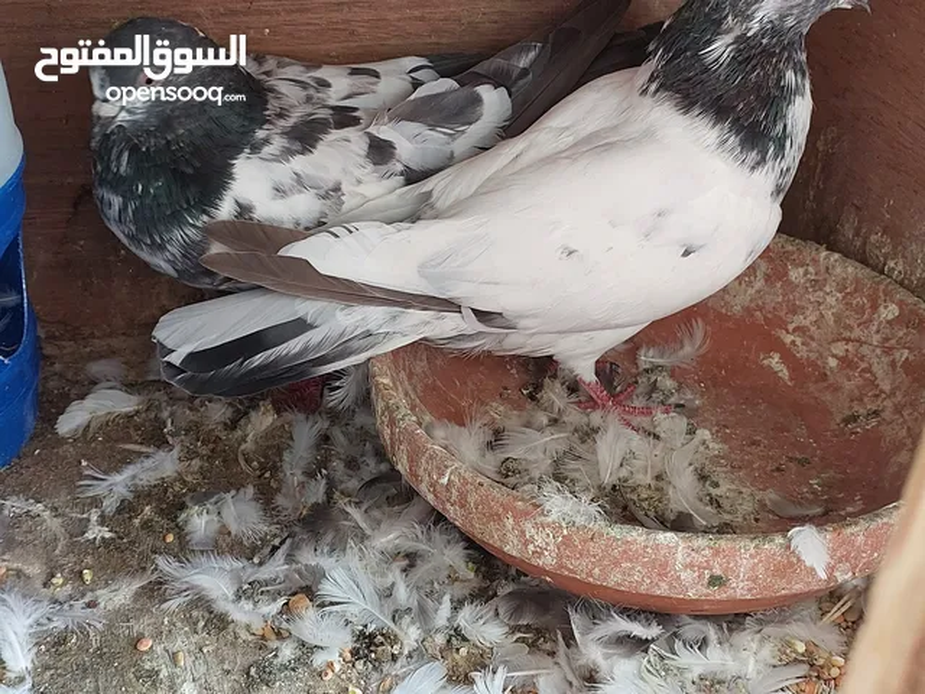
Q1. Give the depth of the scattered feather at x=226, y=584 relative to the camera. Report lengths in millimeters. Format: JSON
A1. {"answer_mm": 601}

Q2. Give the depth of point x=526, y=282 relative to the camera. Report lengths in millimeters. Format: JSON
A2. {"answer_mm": 552}

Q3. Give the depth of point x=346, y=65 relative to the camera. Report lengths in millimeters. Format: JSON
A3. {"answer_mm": 661}

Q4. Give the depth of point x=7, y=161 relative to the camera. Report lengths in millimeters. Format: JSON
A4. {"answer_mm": 599}

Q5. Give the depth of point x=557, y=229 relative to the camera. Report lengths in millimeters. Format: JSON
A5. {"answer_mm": 551}

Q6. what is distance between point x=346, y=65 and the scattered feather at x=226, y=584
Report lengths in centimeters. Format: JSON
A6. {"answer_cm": 22.8}

